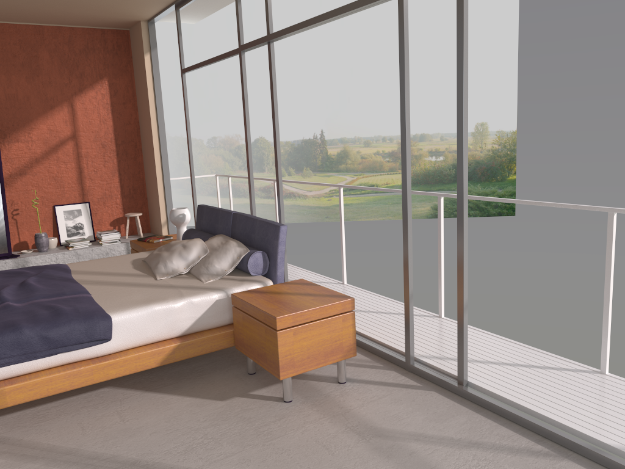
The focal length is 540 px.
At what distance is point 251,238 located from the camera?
4339 mm

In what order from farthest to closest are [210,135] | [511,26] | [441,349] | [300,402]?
[210,135]
[511,26]
[441,349]
[300,402]

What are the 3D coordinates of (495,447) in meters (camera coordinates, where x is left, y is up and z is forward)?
(-0.91, -1.06, 2.71)

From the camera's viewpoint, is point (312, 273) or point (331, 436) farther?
point (312, 273)

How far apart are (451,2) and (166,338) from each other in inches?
876

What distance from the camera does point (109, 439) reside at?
2.96 meters

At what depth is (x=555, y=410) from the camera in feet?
9.44

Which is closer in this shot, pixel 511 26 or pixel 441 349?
pixel 441 349

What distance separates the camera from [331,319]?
331cm

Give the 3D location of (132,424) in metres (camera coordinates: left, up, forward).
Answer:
(1.04, -1.09, 3.11)

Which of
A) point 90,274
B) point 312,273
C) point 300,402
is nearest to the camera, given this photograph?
point 300,402

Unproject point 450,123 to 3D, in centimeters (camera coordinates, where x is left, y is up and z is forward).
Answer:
(-586, 475, 2306)

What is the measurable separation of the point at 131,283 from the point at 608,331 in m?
3.21

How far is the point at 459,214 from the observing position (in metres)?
3.08

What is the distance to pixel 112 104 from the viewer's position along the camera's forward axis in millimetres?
7549

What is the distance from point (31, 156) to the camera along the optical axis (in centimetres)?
710

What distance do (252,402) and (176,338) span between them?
0.68 m

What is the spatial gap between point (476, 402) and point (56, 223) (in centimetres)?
623

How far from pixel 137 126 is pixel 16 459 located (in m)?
5.74

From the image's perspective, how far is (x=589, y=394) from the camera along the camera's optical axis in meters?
3.03

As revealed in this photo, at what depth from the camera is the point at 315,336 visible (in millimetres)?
3264

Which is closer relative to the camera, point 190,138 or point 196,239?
point 196,239

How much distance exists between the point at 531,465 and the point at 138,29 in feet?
22.5
